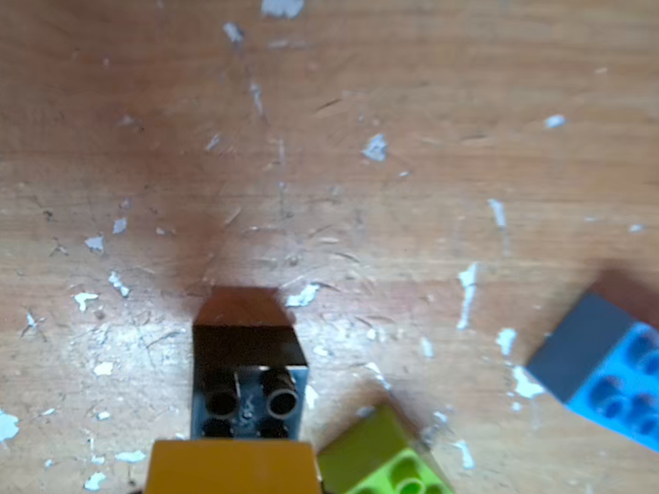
Please tell me the depth of the surface at (x=607, y=96) as seen from the camera.
(1) 27 cm
(2) 95 cm
(3) 14 cm
(4) 51 cm
Answer: 3
Please tell me the depth of the surface at (x=210, y=400) as seen from the camera.
(1) 6 cm
(2) 11 cm
Answer: 2
Please tell me the depth of the surface at (x=451, y=161) as seen from the camera.
(1) 3 cm
(2) 14 cm
(3) 6 cm
Answer: 2
Please tell me the depth of the surface at (x=592, y=487) as seen from the camera.
(1) 21 cm
(2) 12 cm
(3) 7 cm
Answer: 1
Please tell me the depth of the surface at (x=444, y=135) as seen from the camera.
(1) 7 cm
(2) 13 cm
Answer: 2
Please tell me the depth of the surface at (x=216, y=98) as seen from the camera.
(1) 11 cm
(2) 20 cm
(3) 35 cm
Answer: 1
